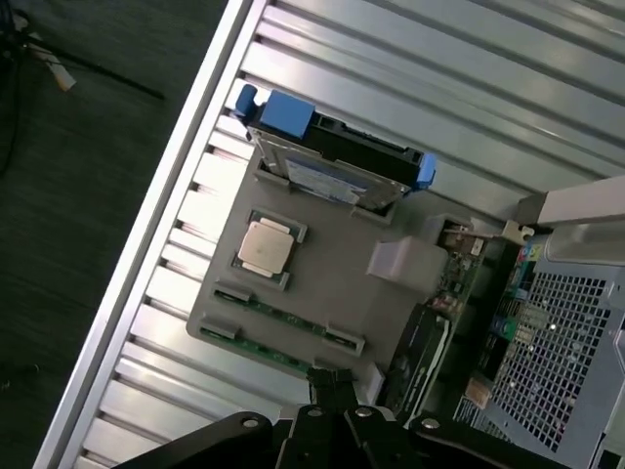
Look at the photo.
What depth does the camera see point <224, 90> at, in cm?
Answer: 37.8 centimetres
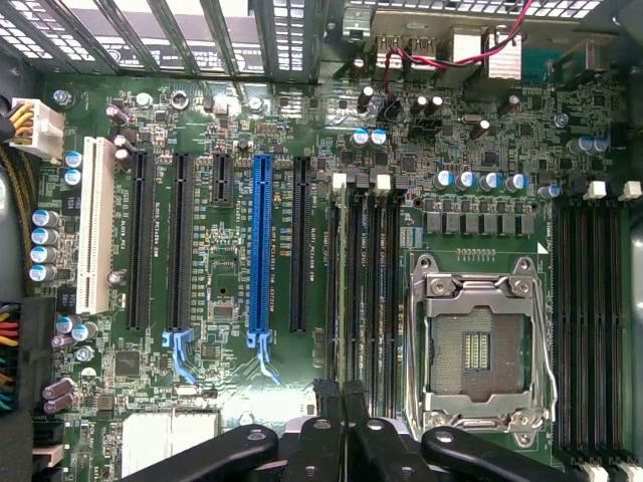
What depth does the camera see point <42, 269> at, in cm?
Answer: 19.2 centimetres
